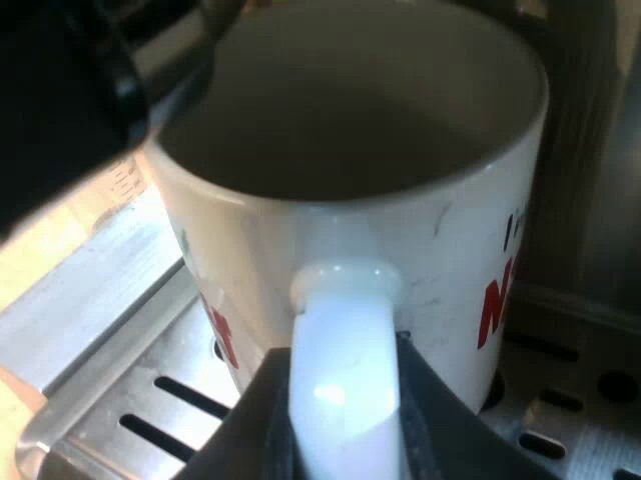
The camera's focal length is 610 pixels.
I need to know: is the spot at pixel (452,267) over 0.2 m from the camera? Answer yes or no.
No.
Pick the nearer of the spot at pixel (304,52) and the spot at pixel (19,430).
The spot at pixel (304,52).
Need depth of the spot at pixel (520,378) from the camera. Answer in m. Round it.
~0.17 m.
